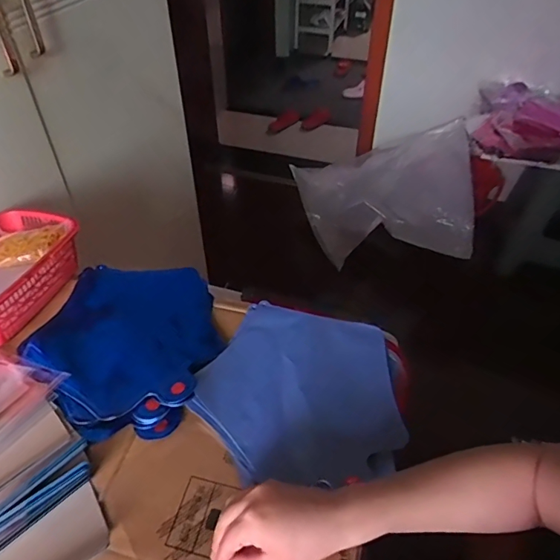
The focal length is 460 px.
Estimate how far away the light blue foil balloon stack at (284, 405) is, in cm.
52.9
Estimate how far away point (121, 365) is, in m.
0.56
